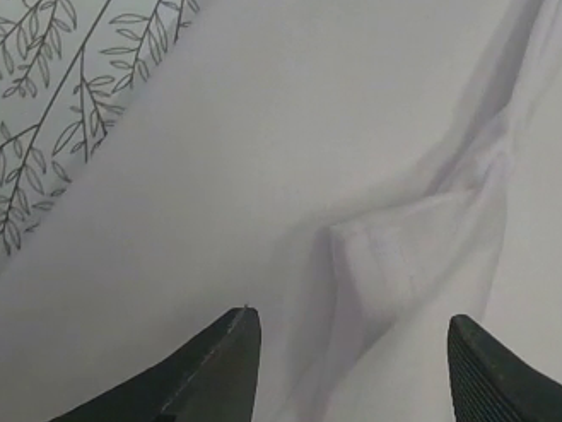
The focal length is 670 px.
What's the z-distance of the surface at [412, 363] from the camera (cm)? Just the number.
21.1

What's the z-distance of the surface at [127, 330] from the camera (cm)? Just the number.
18.5

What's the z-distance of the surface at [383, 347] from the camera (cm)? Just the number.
20.7

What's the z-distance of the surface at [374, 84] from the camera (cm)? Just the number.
19.3

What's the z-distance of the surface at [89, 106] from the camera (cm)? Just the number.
17.4

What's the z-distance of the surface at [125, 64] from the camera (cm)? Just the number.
17.5

